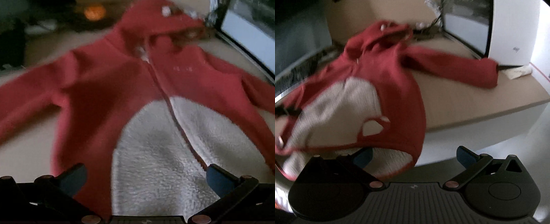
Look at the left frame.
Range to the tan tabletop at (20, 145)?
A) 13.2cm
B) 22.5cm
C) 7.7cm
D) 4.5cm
B) 22.5cm
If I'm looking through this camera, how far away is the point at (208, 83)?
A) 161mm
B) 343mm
B) 343mm
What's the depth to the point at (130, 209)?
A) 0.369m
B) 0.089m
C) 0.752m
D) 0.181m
D) 0.181m
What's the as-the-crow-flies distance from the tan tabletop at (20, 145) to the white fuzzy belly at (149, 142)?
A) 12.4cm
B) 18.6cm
B) 18.6cm
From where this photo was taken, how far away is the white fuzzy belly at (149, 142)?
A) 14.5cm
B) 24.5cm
B) 24.5cm
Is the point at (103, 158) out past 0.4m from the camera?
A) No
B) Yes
A) No
